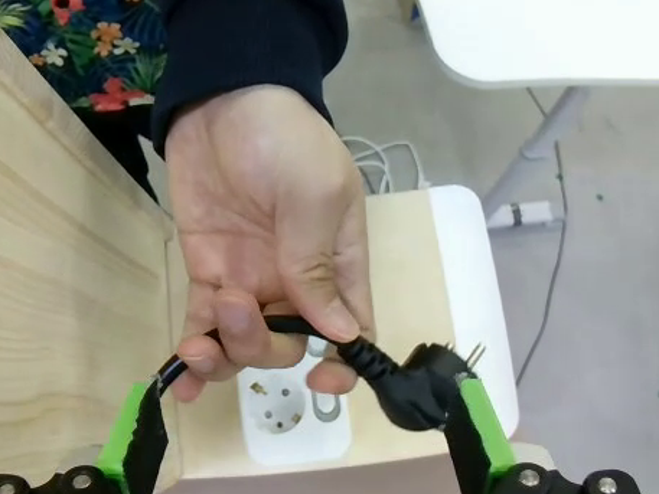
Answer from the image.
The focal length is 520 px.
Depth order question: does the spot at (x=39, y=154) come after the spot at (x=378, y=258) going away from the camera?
no
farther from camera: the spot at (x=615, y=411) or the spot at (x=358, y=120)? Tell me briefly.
Looks like the spot at (x=358, y=120).
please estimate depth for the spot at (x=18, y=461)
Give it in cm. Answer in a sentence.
Its depth is about 15 cm.
